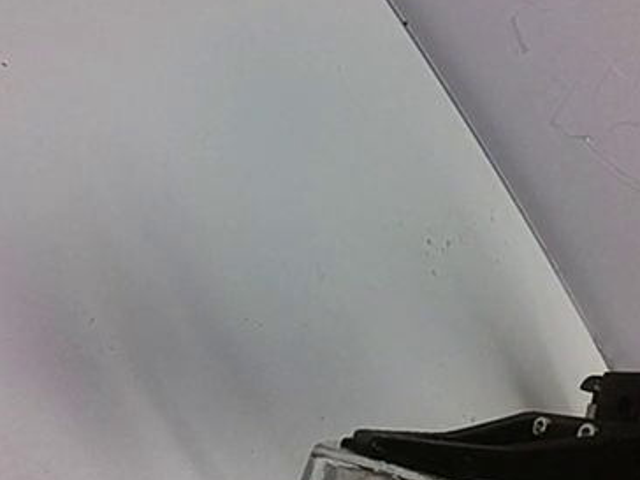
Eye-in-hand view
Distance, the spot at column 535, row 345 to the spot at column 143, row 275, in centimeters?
Approximately 41.4 centimeters.
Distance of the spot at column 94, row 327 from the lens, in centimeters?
I'd say 41.3 centimeters.
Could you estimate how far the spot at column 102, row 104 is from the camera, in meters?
Somewhere near 0.476 meters.
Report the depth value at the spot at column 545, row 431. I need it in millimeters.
Approximately 167 millimeters.
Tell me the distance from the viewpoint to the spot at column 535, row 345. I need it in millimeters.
It's about 615 millimeters away.
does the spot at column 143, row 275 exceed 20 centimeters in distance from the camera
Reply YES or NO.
YES.
